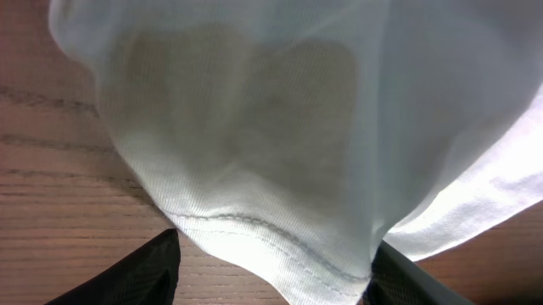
Question: How far away does the point at <109, 13> sit from the point where this was shot?
(1) 5.2cm
(2) 7.5cm
Answer: 1

Question: Compared to the point at <448, 43>, how much farther from the lens is the point at <44, 190>?
(1) 4.0cm
(2) 2.3cm
(3) 6.8cm
Answer: 2

Question: What depth does the camera see the point at <286, 242> at?
(1) 3.7cm
(2) 16.3cm
(3) 7.8cm
(4) 1.8cm
Answer: 3

Question: Guess how far the point at <238, 240> is from the lens.
(1) 13.7cm
(2) 4.6cm
(3) 8.0cm
Answer: 3

Question: Estimate depth: the point at <140, 170>.
(1) 3.4cm
(2) 6.5cm
Answer: 2

